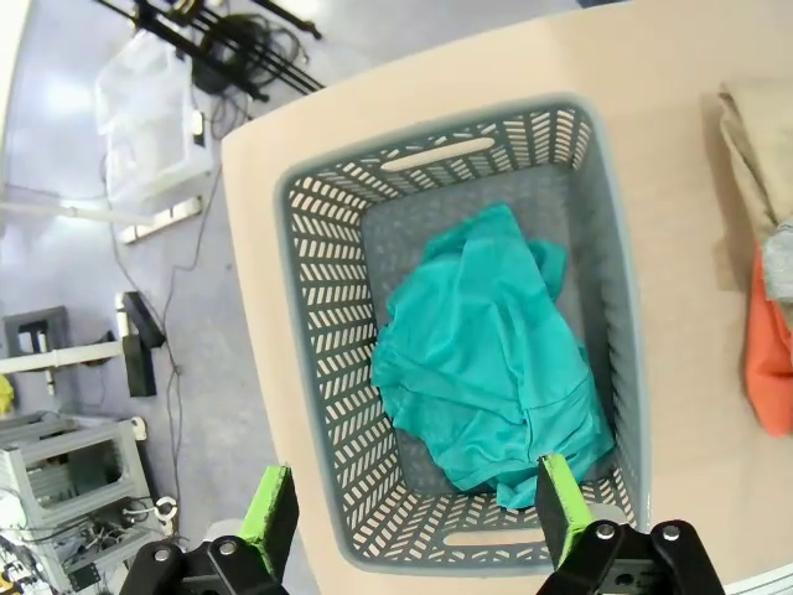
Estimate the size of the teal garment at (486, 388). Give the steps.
True size ≈ 23.6 cm
Opposite edges: (447, 232), (516, 508)
Apparent size = √((516 - 447)² + (508 - 232)²) = 284 px
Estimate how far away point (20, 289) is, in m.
2.209
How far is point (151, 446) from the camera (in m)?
1.795
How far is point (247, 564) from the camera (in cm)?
8.5
